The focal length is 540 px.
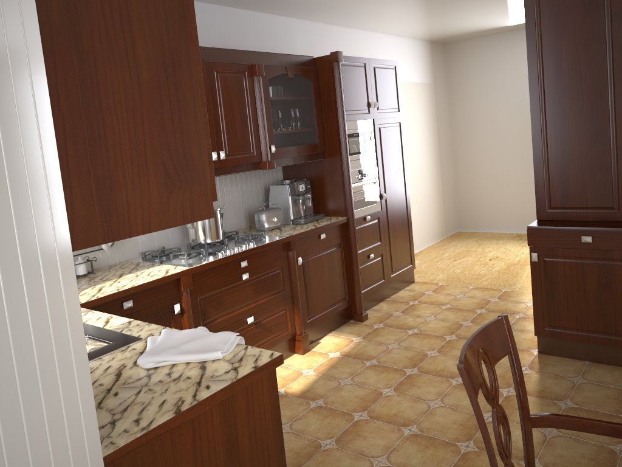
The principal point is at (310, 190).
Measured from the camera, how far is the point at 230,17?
3.97 metres

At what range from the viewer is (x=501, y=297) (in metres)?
4.33

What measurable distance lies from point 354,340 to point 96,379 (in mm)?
2436

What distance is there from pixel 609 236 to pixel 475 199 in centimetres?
413

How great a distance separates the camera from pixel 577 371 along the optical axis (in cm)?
299

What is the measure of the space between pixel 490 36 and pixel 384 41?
1676 mm

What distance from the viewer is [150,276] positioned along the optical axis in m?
2.76

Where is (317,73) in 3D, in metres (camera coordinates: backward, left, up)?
(-4.04, -0.05, 0.88)

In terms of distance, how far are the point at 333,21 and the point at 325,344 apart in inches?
111

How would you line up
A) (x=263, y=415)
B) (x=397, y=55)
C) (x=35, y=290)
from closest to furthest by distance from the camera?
(x=35, y=290) → (x=263, y=415) → (x=397, y=55)

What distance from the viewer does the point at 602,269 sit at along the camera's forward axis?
2925 millimetres

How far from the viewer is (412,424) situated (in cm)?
262

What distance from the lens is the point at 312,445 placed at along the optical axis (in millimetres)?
2533

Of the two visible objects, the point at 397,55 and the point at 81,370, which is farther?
the point at 397,55

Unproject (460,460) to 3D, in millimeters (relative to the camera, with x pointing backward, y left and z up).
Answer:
(-2307, -641, -1159)

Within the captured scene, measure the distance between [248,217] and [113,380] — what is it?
258 centimetres

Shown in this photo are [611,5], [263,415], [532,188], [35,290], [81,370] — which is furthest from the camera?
[532,188]

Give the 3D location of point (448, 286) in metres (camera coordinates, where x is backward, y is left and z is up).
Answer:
(-4.76, -1.22, -0.85)

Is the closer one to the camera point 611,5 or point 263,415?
point 263,415

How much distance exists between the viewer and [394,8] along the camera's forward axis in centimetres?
455

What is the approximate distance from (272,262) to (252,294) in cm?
25

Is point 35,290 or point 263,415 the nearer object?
point 35,290

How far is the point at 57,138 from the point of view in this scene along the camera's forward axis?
1102mm
